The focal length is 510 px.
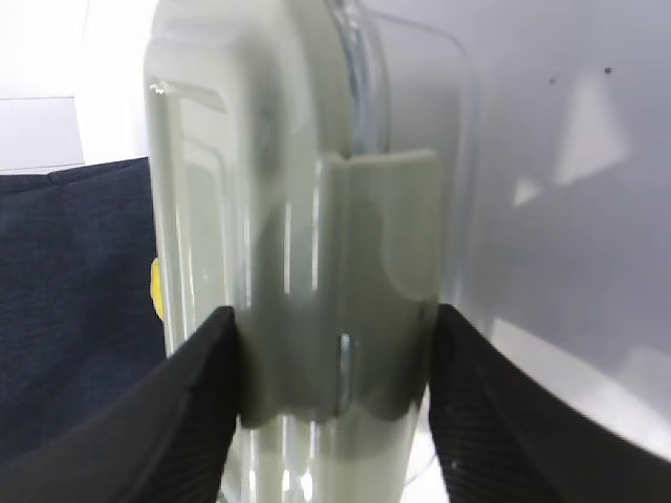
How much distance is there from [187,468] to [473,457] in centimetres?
4.7

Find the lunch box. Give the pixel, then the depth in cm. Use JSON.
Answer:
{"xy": [305, 209], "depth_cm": 8.8}

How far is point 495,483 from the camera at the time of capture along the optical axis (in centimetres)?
7.7

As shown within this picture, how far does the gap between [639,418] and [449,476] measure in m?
0.038

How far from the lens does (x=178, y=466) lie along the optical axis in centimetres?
7.5

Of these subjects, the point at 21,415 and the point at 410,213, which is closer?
the point at 410,213

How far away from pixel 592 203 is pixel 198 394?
0.263ft

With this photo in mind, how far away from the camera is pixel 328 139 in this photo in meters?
0.088

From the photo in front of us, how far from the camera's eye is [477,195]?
0.123 m

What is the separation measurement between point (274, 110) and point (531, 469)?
6.8cm

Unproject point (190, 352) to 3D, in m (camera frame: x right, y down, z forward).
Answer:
(-0.027, 0.022, 0.094)

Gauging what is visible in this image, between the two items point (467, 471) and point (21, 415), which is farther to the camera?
point (21, 415)

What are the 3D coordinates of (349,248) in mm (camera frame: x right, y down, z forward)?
(2, 3, 88)

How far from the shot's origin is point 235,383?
0.110m

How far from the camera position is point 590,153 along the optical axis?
98 mm

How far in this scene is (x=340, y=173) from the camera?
83mm

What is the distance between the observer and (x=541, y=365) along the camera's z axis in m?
0.117

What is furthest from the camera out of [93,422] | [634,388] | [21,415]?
[21,415]
